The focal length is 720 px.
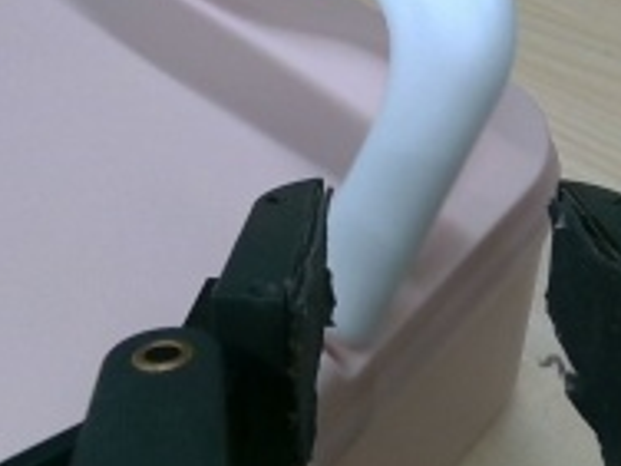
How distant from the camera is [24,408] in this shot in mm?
150

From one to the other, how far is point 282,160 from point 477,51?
6.8 cm

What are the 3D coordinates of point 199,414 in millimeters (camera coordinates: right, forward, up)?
(-9, 63, -15)

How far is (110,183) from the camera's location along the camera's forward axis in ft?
0.58

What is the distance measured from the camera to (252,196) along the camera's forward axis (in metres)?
0.17

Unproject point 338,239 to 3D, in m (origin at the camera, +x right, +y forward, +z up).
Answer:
(0.005, 0.131, -0.001)

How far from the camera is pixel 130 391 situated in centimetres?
6.7

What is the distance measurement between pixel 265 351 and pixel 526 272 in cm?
12.9

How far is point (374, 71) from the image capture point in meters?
0.18

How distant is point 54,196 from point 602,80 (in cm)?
28.8

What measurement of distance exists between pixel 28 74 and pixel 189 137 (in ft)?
0.19

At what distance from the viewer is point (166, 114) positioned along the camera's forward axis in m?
0.19

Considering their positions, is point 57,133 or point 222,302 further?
point 57,133

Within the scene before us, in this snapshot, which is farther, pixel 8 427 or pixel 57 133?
pixel 57 133

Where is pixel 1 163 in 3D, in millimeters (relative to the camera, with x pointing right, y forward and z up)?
(-77, 188, 18)

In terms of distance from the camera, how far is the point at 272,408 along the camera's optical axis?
7.8 centimetres

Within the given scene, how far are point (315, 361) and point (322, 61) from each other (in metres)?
0.12

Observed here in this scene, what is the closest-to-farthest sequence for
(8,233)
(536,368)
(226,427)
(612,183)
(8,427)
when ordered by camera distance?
(226,427) < (8,427) < (8,233) < (536,368) < (612,183)

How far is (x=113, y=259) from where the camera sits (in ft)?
0.55

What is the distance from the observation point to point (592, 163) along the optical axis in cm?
33.3

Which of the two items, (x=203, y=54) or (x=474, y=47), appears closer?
(x=474, y=47)

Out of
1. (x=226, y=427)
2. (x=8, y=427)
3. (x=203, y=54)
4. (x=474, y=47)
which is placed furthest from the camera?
(x=203, y=54)

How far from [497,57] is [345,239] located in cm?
4.2
